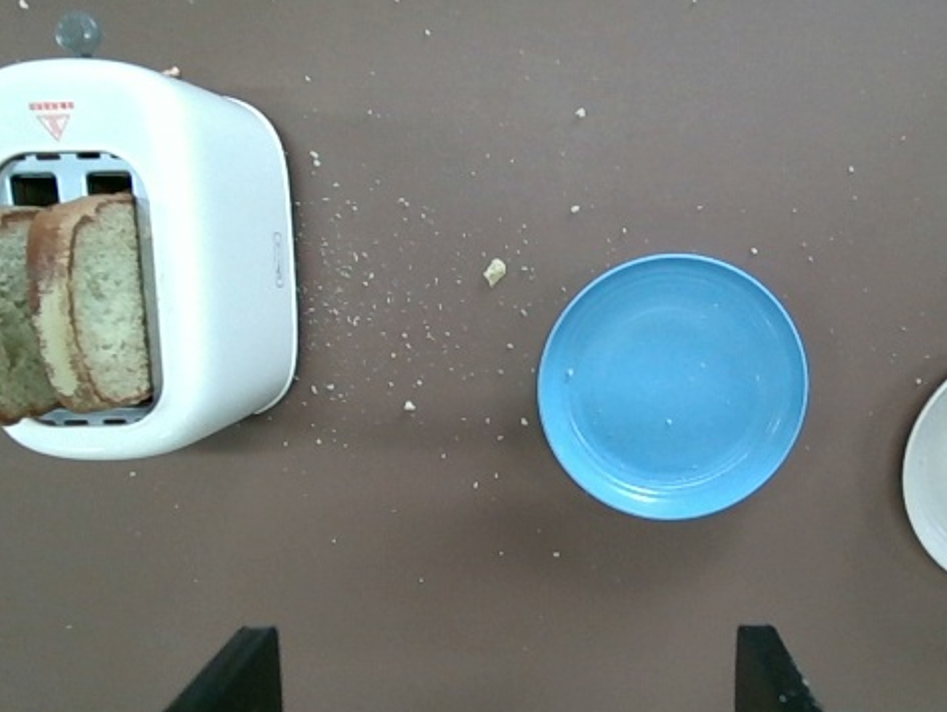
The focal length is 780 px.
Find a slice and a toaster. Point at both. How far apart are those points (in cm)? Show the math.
Slice: pixel (84, 247), depth ≈ 37.0 cm
Toaster: pixel (54, 131), depth ≈ 40.9 cm
Offset in the image plane ≈ 7.8 cm
Depth offset = 40.9 - 37.0 = 3.9 cm
Distance = √(offset in the image plane² + depth offset²) = √(7.8² + 3.9²) = 8.7 cm
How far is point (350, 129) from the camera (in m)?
0.563
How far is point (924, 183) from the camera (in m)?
0.564
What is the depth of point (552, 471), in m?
0.597
